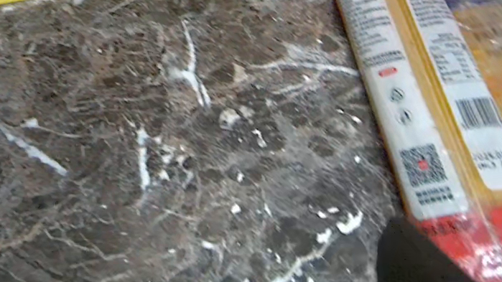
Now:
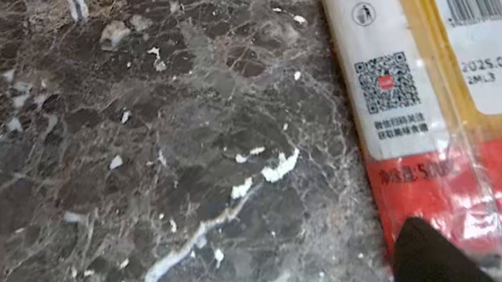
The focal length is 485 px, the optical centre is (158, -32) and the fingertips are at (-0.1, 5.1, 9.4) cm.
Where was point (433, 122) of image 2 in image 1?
[456, 193]
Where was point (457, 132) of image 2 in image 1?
[473, 201]
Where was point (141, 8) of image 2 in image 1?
[246, 101]
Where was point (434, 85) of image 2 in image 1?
[455, 168]
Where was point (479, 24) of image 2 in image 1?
[482, 129]
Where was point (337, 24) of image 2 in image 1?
[385, 123]
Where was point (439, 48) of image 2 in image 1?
[457, 143]
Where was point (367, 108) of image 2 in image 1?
[410, 182]
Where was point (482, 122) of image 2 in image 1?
[489, 195]
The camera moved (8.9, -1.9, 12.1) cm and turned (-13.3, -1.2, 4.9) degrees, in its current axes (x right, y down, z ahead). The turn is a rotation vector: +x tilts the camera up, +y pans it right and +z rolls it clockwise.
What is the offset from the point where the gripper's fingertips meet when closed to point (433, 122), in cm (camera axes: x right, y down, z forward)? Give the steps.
Same point in image 1: (456, 193)
Lens distortion: small, but non-square pixels can throw off triangulation
Estimated depth ≈ 21.2 cm
Right of the camera ≈ 12.1 cm
Down from the camera ≈ 6.3 cm
From the fingertips = (right, down, depth) - fingertips = (12.1, 6.3, 21.2) - (-0.1, 5.1, 9.4) = (12.2, 1.2, 11.8) cm
Would the fingertips close on that exact spot? no
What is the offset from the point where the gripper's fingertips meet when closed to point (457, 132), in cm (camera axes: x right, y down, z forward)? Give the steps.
Same point in image 1: (473, 201)
Lens distortion: small, but non-square pixels can throw off triangulation
Estimated depth ≈ 20.9 cm
Right of the camera ≈ 12.9 cm
Down from the camera ≈ 6.6 cm
From the fingertips = (right, down, depth) - fingertips = (12.9, 6.6, 20.9) - (-0.1, 5.1, 9.4) = (13.0, 1.5, 11.5) cm
Would the fingertips close on that exact spot? no
